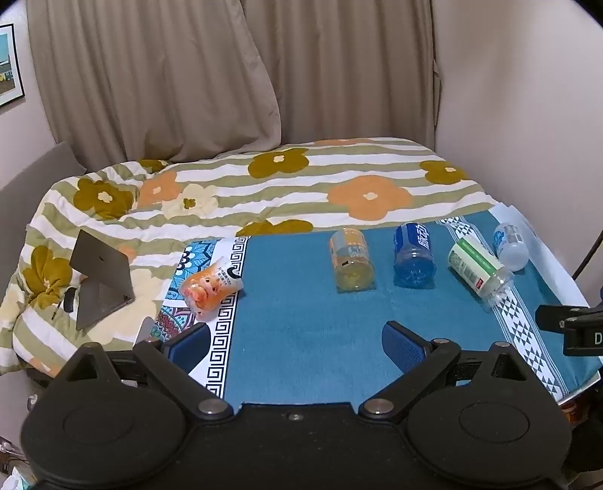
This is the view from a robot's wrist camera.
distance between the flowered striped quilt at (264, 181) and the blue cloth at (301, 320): 81.3 centimetres.
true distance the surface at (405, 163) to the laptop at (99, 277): 120.6 centimetres.
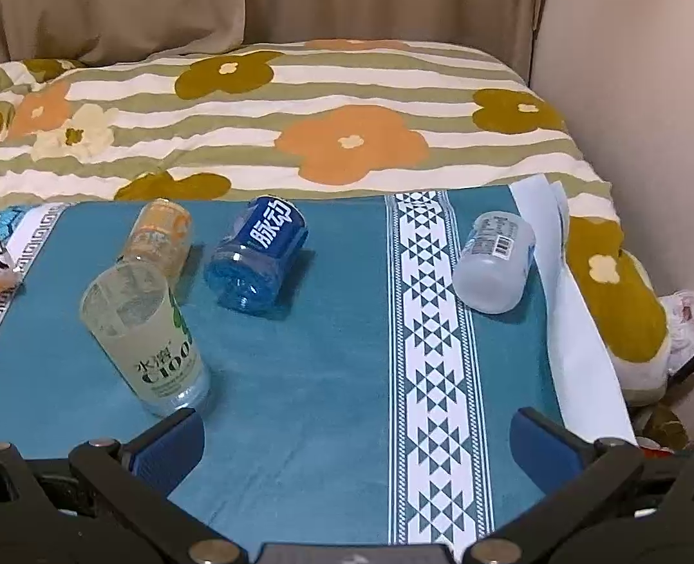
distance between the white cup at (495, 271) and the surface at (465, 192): 18.4 centimetres.
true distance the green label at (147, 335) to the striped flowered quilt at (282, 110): 82.8 centimetres.
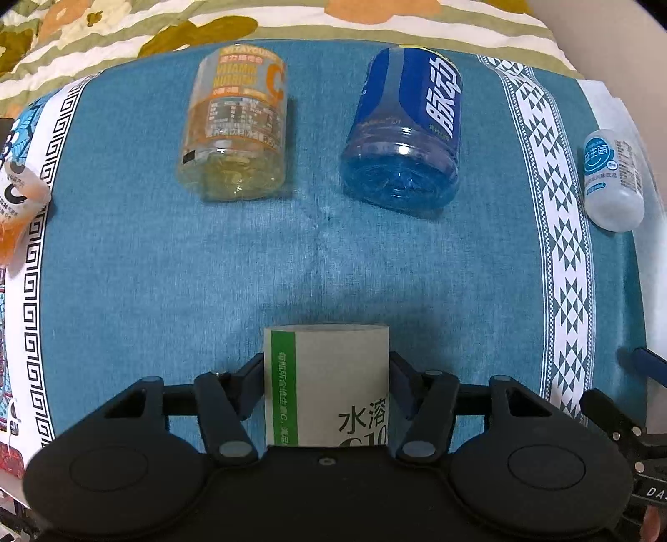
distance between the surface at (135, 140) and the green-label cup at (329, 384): 21.7 centimetres.
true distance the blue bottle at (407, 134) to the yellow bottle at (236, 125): 8.0 centimetres.
